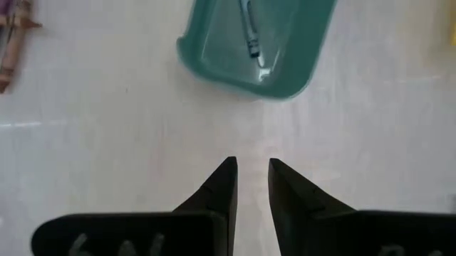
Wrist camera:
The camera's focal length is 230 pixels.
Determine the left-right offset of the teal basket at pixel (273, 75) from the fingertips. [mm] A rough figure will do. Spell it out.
Right twenty-nine millimetres
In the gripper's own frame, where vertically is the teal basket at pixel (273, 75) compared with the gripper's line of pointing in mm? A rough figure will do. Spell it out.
Up twenty-seven millimetres
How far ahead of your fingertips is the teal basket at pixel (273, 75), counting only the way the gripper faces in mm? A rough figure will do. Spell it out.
One hundred thirty-one millimetres
